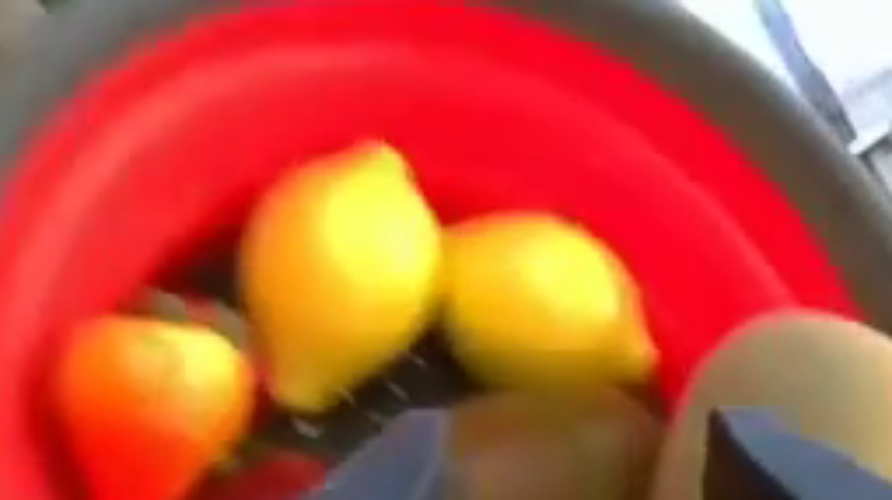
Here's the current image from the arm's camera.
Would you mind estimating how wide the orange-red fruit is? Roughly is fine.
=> 34 mm.
